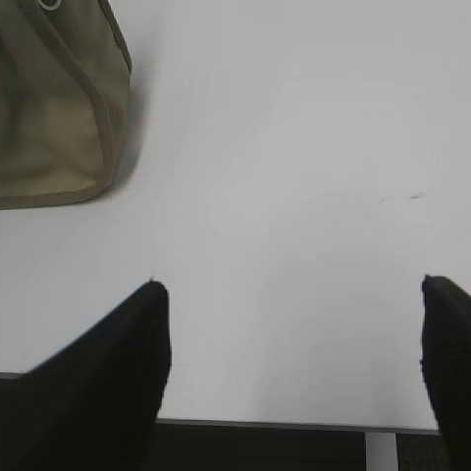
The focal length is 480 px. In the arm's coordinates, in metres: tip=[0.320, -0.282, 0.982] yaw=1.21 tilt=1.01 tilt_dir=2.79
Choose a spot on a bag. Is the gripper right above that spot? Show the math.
Bag: at (59, 66)
Spot straight below the gripper: (296, 450)
Offset right in the picture ≈ -0.155 m
Offset up in the picture ≈ 0.217 m
Picture right, in the arm's axes = (cos(yaw), sin(yaw)) = (cos(1.21), sin(1.21)) = (0.353, 0.936)
Picture up, in the arm's axes = (-sin(yaw), cos(yaw)) = (-0.936, 0.353)
Move = offset right × picture right + offset up × picture up = -0.155 × (0.353, 0.936) + 0.217 × (-0.936, 0.353) = (-0.258, -0.068) m
Goal = tip + move = (0.320, -0.282) + (-0.258, -0.068) = (0.062, -0.350) m
Length of the move = √((-0.258)² + (-0.068)²) = 0.267 m
Lined up (within 0.02 m)? 0.267 ≥ 0.02, so no
